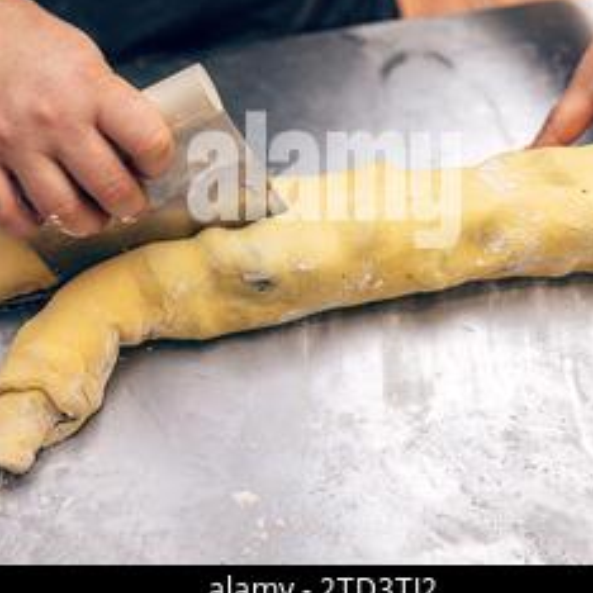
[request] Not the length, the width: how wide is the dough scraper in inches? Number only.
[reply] 3.6
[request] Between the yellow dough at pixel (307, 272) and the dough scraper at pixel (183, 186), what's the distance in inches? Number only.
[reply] 3.5
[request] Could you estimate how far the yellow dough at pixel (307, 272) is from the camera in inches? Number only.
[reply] 35.7
